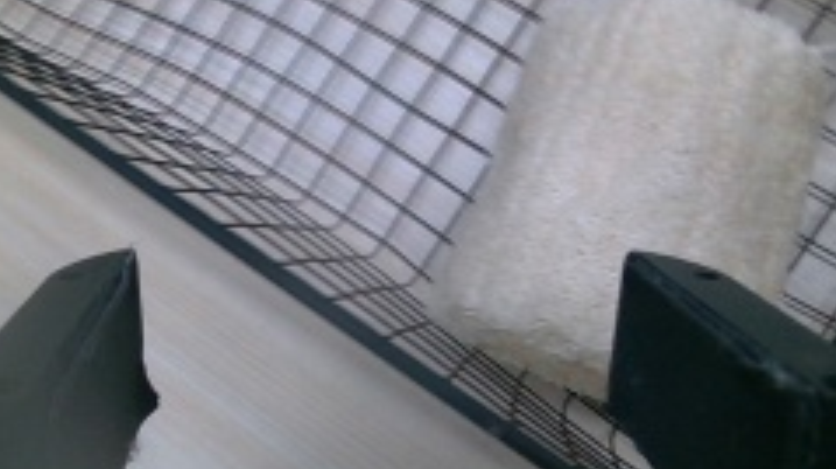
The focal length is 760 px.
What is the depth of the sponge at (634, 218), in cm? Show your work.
Physical size ≈ 7.8 cm
Edge pixels: (563, 383), (729, 1)
Size in the image = √((729 - 563)² + (383 - 1)²) = 417 px
Distance from the camera = focal length · physical size / size in the image = 760 · 7.8 / 417 = 14.2 cm
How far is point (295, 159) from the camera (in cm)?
22.7
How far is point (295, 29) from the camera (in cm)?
23.2
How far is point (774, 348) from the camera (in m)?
0.07
